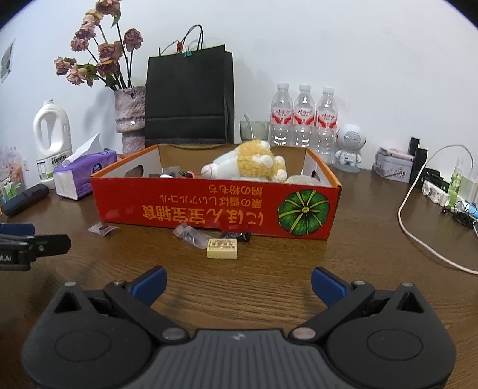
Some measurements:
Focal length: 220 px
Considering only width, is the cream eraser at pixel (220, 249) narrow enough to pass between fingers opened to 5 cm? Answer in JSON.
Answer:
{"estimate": true}
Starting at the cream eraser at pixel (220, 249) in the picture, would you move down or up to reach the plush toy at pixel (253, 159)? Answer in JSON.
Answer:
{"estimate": "up"}
